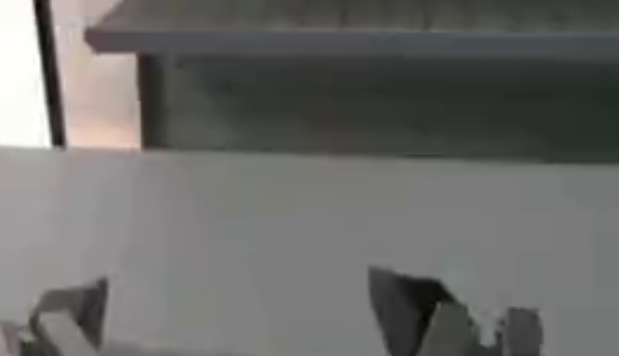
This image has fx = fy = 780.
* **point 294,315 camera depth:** 0.379m.
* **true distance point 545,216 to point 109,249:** 0.253m.
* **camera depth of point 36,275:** 0.406m.
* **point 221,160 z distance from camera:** 0.534m.
